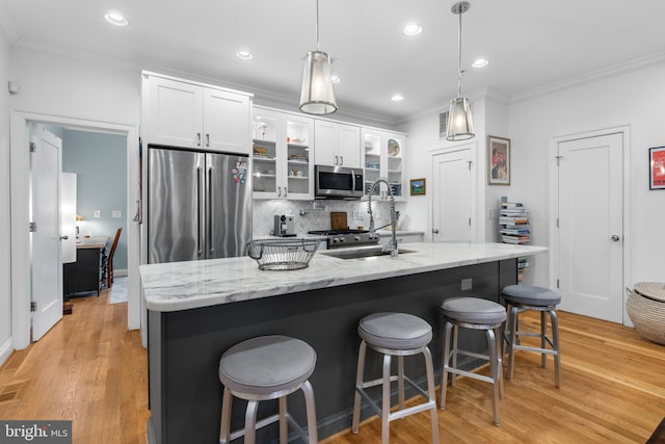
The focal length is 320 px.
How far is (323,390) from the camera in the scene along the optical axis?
173 cm

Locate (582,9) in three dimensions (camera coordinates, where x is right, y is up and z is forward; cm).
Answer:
(198, 168, 254)

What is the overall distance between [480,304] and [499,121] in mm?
3335

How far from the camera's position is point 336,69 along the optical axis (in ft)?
11.8

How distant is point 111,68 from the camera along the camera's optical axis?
10.7ft

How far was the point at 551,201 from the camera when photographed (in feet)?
13.5

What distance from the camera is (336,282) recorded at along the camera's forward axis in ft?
4.89

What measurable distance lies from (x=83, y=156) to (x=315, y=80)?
6.24 metres

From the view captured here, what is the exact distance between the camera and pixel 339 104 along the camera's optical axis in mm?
4750

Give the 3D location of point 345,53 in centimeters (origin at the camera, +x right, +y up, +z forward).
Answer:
(13, 169, 323)

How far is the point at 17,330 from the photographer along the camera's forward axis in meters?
2.94

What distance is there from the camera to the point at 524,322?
3.60m

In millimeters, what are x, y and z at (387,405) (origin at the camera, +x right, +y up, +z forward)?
(258, -866, 1522)

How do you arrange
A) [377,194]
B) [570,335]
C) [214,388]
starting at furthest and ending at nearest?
[377,194] > [570,335] > [214,388]

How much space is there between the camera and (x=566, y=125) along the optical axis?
3.97 metres

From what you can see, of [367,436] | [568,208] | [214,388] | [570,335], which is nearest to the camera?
[214,388]

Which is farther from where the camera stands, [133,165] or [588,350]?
[133,165]

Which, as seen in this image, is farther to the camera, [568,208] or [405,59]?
[568,208]

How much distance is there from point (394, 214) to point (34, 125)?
11.6 ft

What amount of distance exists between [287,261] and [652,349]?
345cm

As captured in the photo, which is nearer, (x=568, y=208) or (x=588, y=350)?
(x=588, y=350)

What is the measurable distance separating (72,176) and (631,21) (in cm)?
735

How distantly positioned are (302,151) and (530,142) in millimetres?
3080
